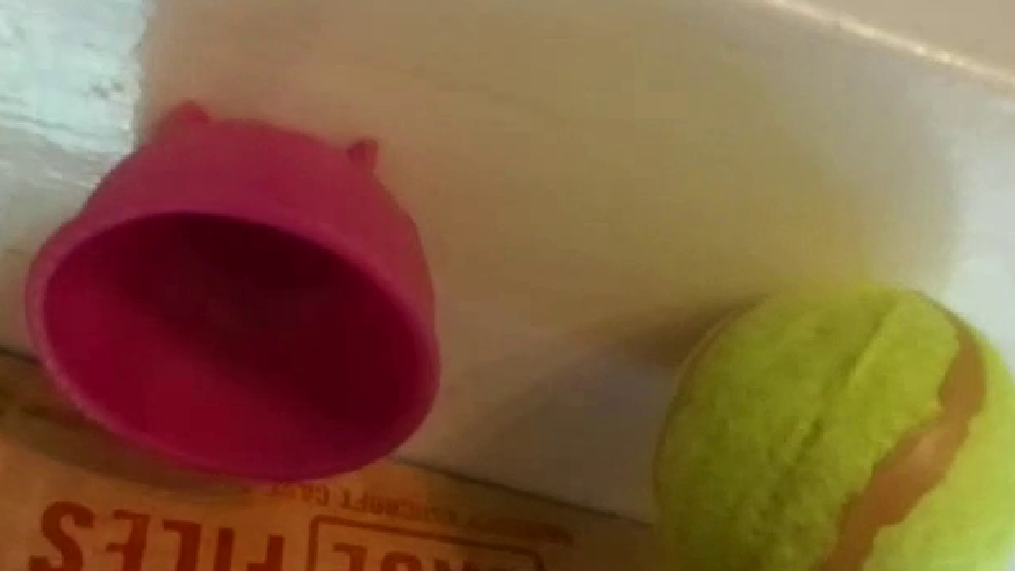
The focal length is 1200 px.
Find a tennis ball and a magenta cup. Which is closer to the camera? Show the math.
Tennis ball: at (848, 439), depth ≈ 17.7 cm
Magenta cup: at (230, 283), depth ≈ 20.6 cm
Compare the depths: 17.7 < 20.6
Closer to the camera: tennis ball
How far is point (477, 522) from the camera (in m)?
0.245
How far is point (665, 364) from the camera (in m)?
0.228
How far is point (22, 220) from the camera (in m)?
0.200
